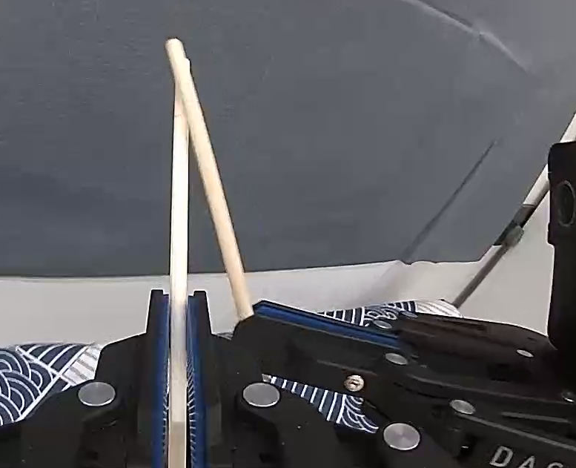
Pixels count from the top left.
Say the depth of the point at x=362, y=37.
31.8 centimeters

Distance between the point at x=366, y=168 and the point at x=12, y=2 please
33.5 centimeters

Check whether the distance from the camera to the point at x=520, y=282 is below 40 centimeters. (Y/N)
N

